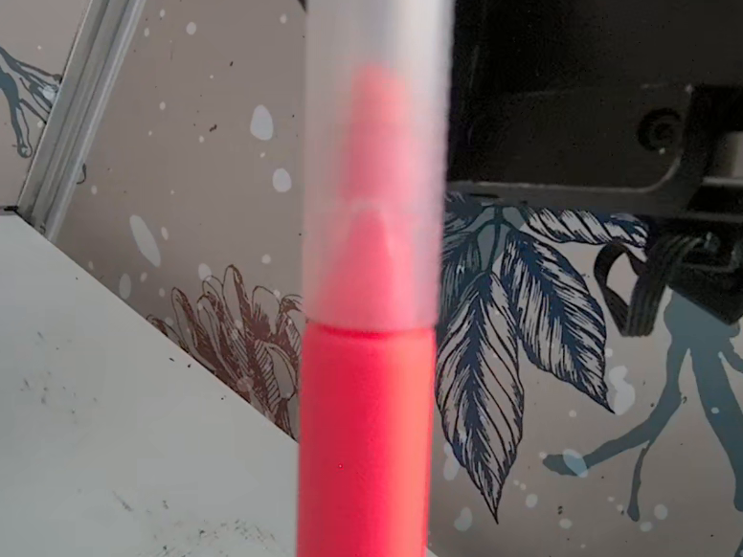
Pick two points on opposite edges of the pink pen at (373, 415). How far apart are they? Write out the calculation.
Physical span: about 1.4 cm
Edge pixels: (300, 414), (432, 417)
Apparent span = sqrt((432 - 300)^2 + (417 - 414)^2) = 132 px
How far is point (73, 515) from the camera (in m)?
0.441
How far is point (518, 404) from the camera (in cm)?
64.7
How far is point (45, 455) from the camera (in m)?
0.473
